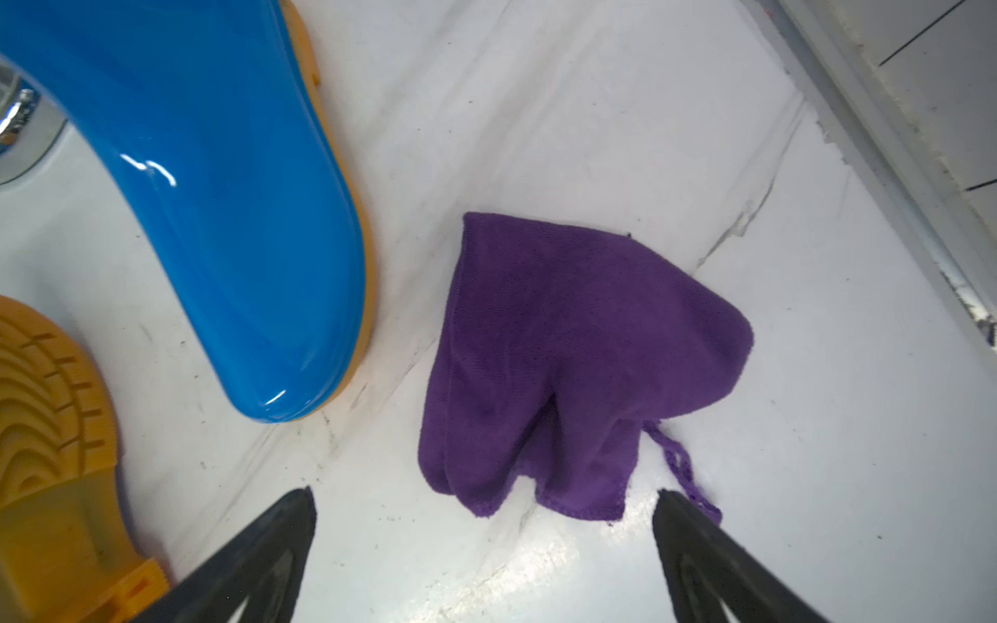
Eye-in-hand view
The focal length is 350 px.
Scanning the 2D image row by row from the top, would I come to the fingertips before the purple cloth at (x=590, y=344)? no
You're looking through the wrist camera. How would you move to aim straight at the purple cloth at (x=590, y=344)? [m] 0.037 right; 0.011 up
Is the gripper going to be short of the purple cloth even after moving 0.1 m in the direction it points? no
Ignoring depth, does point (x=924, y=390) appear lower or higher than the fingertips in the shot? higher
